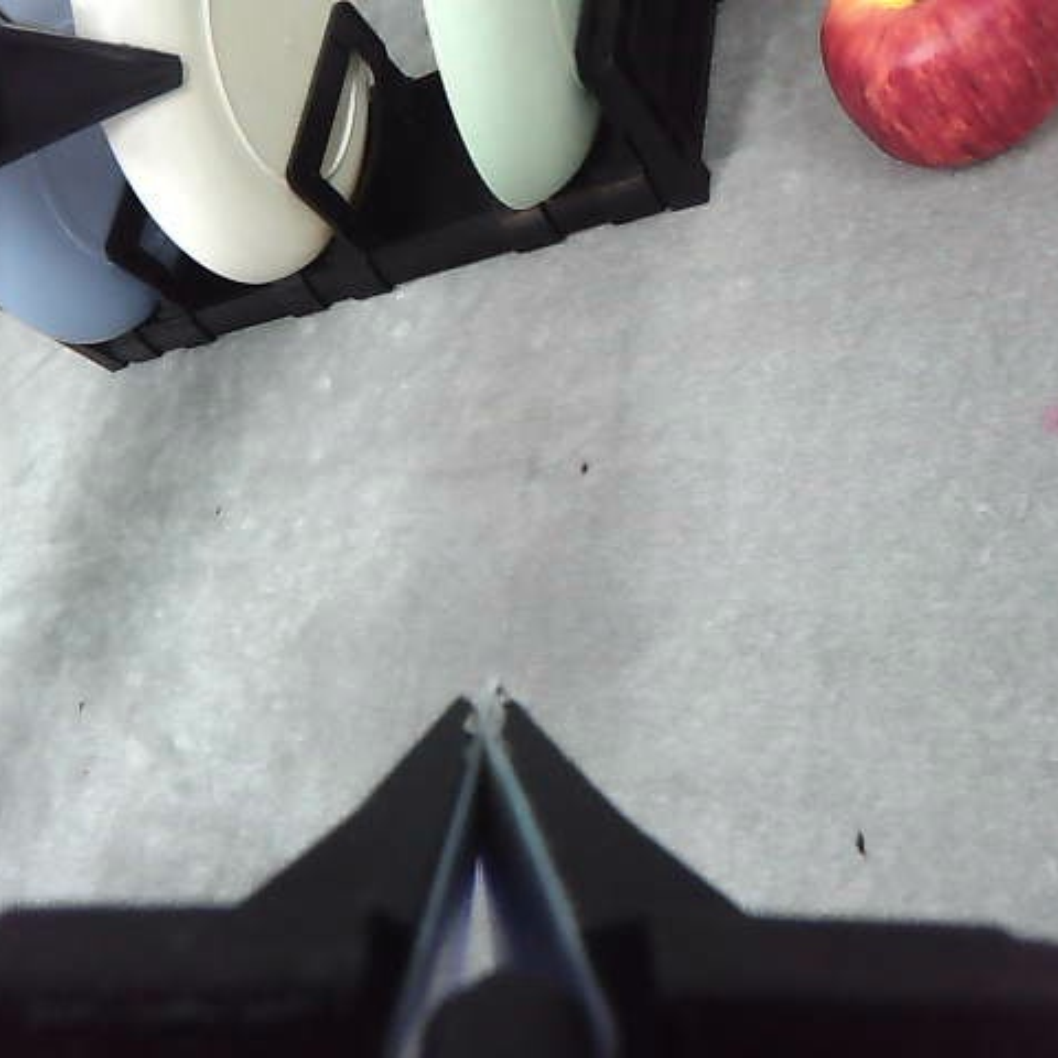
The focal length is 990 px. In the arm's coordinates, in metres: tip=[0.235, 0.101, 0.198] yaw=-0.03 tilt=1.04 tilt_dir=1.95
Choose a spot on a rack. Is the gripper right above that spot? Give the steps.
Rack: at (435, 210)
Going straight down, the gripper lands at: (883, 925)
Offset right in the picture ≈ -0.135 m
Offset up in the picture ≈ 0.323 m
Picture right, in the arm's axes = (cos(yaw), sin(yaw)) = (cos(-0.03), sin(-0.03)) = (1.000, -0.030)
Picture up, in the arm's axes = (-sin(yaw), cos(yaw)) = (0.030, 1.000)
Move = offset right × picture right + offset up × picture up = -0.135 × (1.000, -0.030) + 0.323 × (0.030, 1.000) = (-0.125, 0.327) m
Goal = tip + move = (0.235, 0.101) + (-0.125, 0.327) = (0.110, 0.428) m
Distance to move = √((-0.125)² + 0.327²) = 0.350 m
Lined up (within 0.02 m)? 0.350 ≥ 0.02, so no
